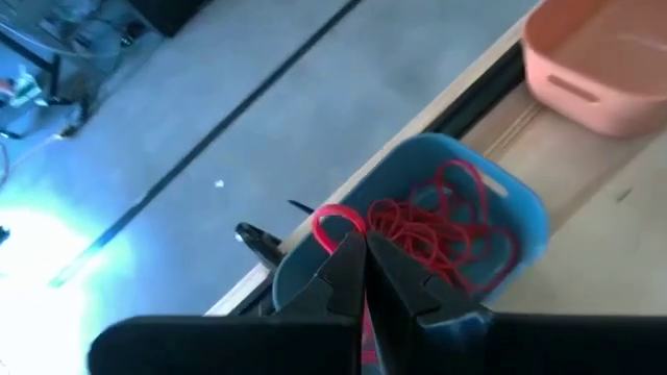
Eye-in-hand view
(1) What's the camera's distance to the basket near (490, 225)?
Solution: around 23.0 cm
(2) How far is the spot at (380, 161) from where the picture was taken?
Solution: around 22.1 cm
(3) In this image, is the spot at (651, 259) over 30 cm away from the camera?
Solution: nope
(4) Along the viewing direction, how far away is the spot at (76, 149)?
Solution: around 219.7 cm
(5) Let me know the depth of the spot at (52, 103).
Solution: around 236.0 cm
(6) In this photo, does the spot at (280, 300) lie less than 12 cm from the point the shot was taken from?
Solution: nope
